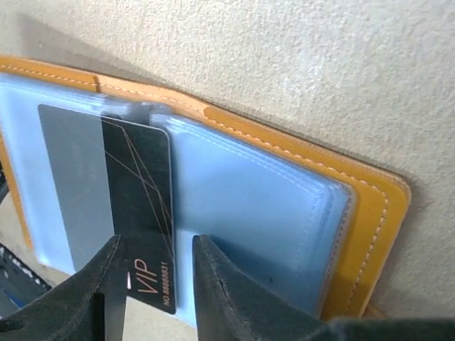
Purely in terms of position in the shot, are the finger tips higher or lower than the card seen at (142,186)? In the shot, the finger tips appear lower than the card seen at (142,186).
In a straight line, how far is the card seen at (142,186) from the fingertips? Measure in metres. 0.021 metres in a straight line.
